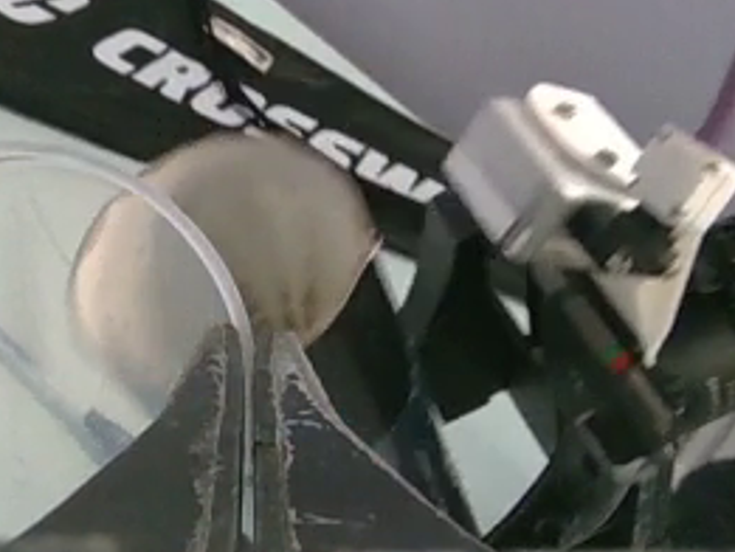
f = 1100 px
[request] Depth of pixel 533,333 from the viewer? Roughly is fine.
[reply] The camera is 35 centimeters from pixel 533,333.
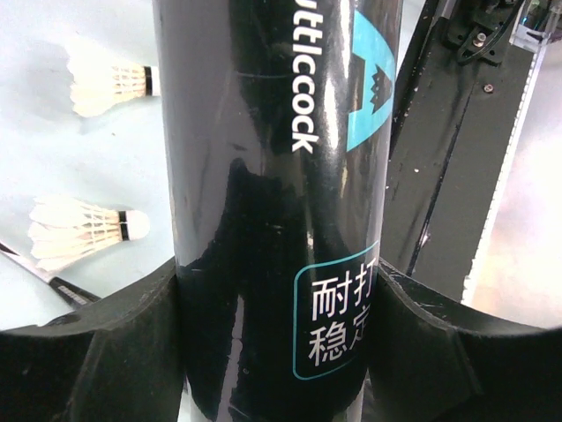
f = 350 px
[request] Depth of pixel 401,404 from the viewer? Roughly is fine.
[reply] The camera is 9 centimeters from pixel 401,404.
